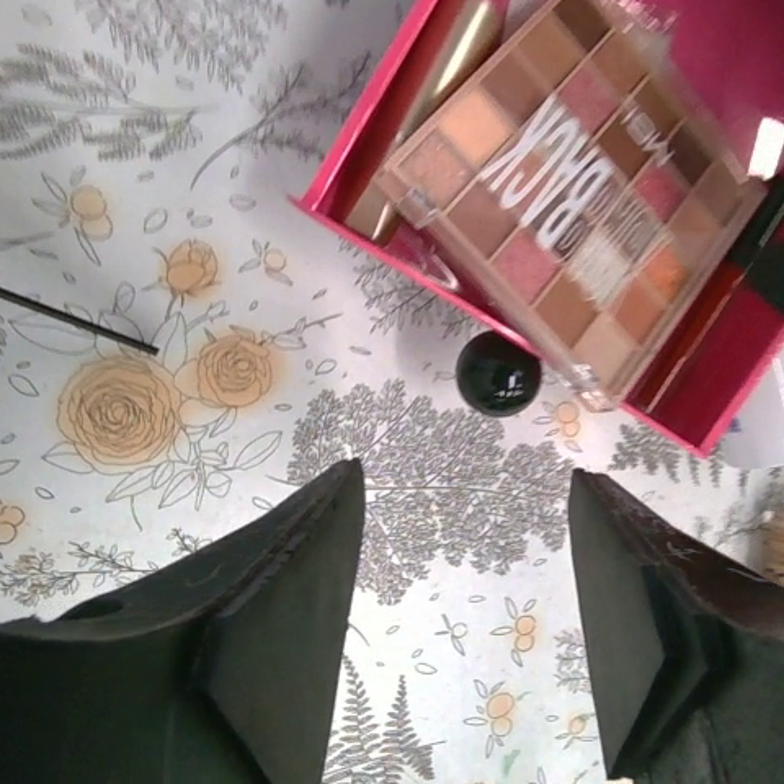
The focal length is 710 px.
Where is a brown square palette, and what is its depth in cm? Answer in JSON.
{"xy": [575, 187], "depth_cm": 21.8}
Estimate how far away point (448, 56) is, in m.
0.214
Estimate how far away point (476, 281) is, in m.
0.208
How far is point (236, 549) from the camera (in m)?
0.097
